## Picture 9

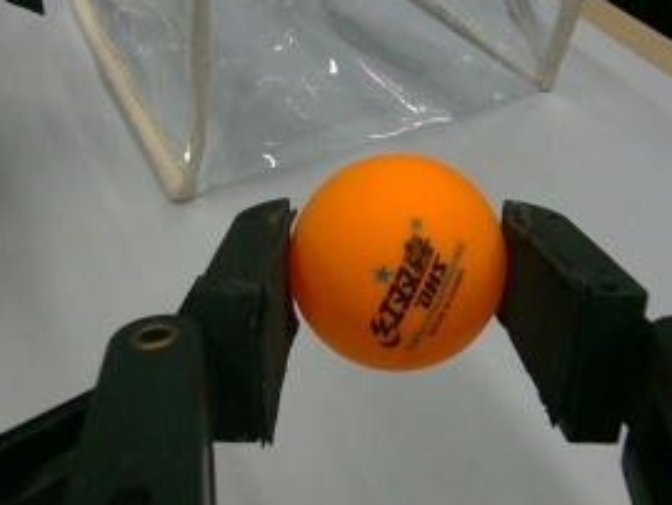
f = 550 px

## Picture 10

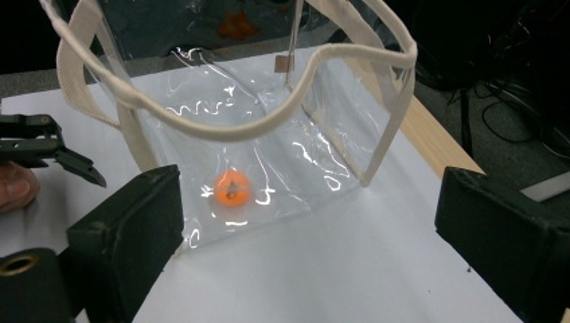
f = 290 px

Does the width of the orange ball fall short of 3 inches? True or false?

true

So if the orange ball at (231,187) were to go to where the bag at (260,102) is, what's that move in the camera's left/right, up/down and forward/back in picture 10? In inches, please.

right: 0.8 inches; up: 4.4 inches; forward: 4.3 inches

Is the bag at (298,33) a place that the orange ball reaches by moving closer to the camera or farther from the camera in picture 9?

farther

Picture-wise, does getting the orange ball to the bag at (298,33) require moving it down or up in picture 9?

up

